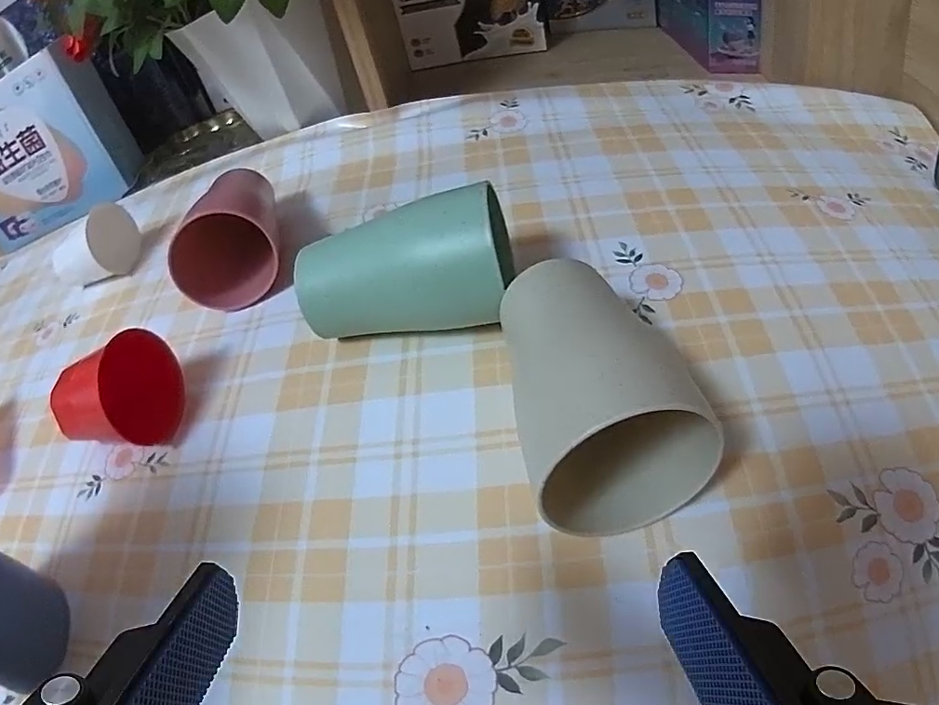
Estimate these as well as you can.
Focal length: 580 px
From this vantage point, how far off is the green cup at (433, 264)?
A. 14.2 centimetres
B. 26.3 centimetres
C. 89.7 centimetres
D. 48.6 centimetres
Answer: B
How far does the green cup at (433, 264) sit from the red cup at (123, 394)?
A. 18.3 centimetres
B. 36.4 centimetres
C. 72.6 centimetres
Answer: A
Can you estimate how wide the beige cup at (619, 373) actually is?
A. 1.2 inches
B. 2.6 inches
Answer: B
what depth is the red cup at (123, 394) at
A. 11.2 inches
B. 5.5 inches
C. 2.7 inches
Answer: A
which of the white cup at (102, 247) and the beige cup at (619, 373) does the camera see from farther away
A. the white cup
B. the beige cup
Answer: A
